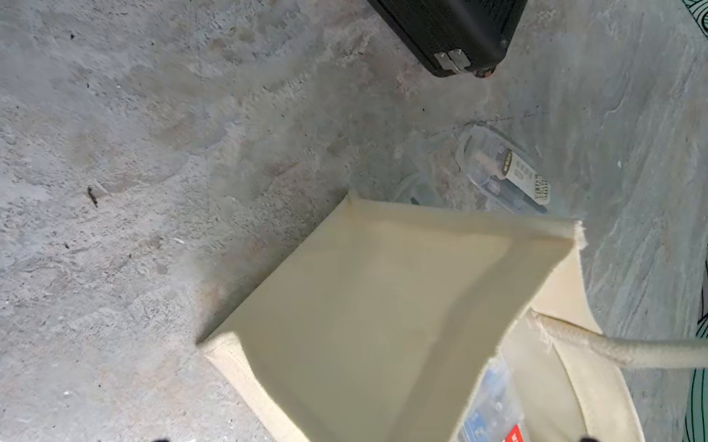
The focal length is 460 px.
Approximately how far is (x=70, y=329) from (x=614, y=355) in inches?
9.61

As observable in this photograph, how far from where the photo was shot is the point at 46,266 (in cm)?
21.4

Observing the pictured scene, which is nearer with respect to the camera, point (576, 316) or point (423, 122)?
point (576, 316)

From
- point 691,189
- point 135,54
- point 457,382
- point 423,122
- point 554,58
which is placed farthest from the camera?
point 691,189

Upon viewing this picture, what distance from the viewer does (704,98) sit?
27.03 inches

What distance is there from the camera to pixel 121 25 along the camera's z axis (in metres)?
0.222

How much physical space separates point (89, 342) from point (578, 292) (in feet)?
0.722

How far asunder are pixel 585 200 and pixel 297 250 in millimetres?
350

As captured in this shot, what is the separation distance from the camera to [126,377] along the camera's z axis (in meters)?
0.237

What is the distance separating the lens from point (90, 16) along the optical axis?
0.707ft

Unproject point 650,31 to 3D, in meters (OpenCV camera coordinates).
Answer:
(0.377, -0.226, 0.562)

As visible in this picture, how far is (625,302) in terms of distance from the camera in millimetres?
555

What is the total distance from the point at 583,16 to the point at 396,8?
289 millimetres

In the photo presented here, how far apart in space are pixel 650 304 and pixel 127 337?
621 mm

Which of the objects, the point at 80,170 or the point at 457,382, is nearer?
the point at 457,382

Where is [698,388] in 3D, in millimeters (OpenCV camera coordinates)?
(567, 256, 756)

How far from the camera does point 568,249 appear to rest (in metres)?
0.177

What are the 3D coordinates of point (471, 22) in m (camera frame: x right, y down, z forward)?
(0.071, -0.112, 0.271)

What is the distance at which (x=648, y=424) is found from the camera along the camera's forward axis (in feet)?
2.026

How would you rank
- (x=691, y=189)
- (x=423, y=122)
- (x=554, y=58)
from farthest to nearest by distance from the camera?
1. (x=691, y=189)
2. (x=554, y=58)
3. (x=423, y=122)

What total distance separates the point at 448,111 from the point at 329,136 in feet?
0.364

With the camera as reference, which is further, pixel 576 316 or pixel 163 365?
pixel 163 365

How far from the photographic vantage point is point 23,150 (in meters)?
0.206
